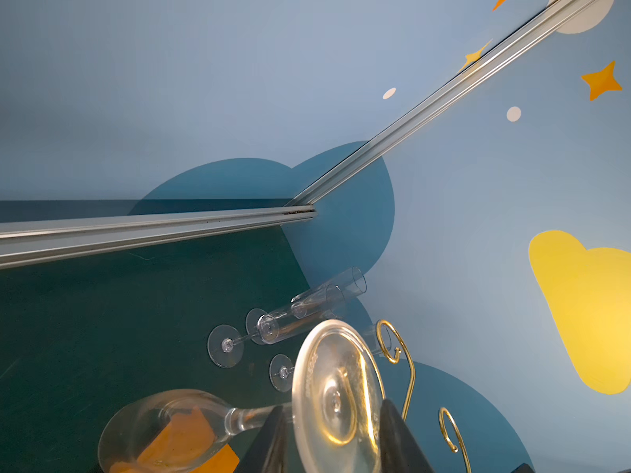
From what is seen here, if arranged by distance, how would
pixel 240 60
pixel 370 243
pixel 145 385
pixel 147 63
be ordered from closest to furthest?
pixel 147 63 < pixel 240 60 < pixel 145 385 < pixel 370 243

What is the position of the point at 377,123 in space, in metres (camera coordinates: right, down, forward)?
(0.128, -0.211, 0.548)

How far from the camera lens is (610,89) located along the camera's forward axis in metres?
0.445

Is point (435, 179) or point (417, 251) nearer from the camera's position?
point (435, 179)

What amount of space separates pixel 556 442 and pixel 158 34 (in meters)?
0.965

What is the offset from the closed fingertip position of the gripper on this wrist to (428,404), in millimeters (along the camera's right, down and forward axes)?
(308, 379, 595)

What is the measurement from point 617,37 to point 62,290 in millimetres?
883

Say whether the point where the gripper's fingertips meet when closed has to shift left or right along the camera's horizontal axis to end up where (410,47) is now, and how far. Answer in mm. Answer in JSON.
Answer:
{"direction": "right", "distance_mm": 117}

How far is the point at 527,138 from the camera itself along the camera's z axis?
1.664 feet

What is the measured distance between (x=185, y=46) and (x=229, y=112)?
9.2 centimetres

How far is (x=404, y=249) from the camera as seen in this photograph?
65.6 cm

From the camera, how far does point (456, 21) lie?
348 mm

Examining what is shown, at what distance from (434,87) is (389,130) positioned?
11.3 centimetres

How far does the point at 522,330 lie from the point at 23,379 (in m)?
0.817

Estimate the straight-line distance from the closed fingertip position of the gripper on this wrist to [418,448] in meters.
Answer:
0.033

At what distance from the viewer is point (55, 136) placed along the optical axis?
237mm

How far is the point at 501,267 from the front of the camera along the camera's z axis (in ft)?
1.845

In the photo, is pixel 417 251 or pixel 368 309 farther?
pixel 368 309

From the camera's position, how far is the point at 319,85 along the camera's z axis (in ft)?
1.092

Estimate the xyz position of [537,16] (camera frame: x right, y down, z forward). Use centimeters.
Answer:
(37.7, -34.7, 45.4)

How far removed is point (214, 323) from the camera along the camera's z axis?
458 mm

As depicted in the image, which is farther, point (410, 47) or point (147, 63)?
point (410, 47)

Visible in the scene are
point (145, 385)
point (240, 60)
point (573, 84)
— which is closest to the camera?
point (240, 60)

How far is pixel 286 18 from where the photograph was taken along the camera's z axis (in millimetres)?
230

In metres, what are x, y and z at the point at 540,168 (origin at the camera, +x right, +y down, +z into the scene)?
(0.446, -0.125, 0.505)

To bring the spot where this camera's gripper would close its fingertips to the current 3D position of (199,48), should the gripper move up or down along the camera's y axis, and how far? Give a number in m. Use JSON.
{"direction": "up", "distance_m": 0.192}

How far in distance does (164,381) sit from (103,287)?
0.140 metres
